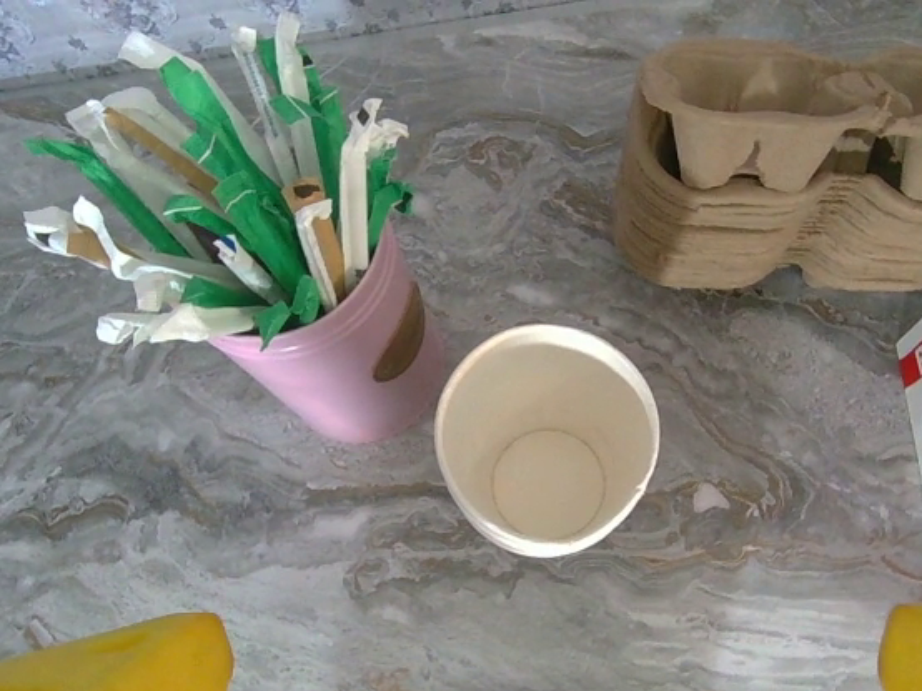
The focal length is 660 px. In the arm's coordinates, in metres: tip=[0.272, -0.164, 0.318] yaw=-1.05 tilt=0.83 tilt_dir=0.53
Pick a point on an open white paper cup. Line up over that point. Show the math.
Open white paper cup: pixel (546, 437)
Where the gripper would land: (559, 659)
Error right in the image ≈ -0.006 m
Error up in the image ≈ 0.115 m
Image right, in the arm's axes = (cos(yaw), sin(yaw)) = (cos(-1.05), sin(-1.05)) = (0.498, -0.867)
Image up, in the arm's axes = (-sin(yaw), cos(yaw)) = (0.867, 0.498)
Move = error right · image right + error up · image up = -0.006 · (0.498, -0.867) + 0.115 · (0.867, 0.498) = (0.097, 0.062) m
Goal = tip + move = (0.272, -0.164) + (0.097, 0.062) = (0.369, -0.102) m
Distance to move = √(0.097² + 0.062²) = 0.115 m
Lined up already (within 0.02 m)? 0.115 ≥ 0.02, so no
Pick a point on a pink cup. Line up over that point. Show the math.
Pink cup: pixel (358, 358)
Where the gripper would land: (559, 659)
Error right in the image ≈ -0.096 m
Error up in the image ≈ 0.137 m
Image right, in the arm's axes = (cos(yaw), sin(yaw)) = (cos(-1.05), sin(-1.05)) = (0.498, -0.867)
Image up, in the arm's axes = (-sin(yaw), cos(yaw)) = (0.867, 0.498)
Move = error right · image right + error up · image up = -0.096 · (0.498, -0.867) + 0.137 · (0.867, 0.498) = (0.071, 0.151) m
Goal = tip + move = (0.272, -0.164) + (0.071, 0.151) = (0.343, -0.013) m
Distance to move = √(0.071² + 0.151²) = 0.167 m
Lined up already (within 0.02 m)? 0.167 ≥ 0.02, so no
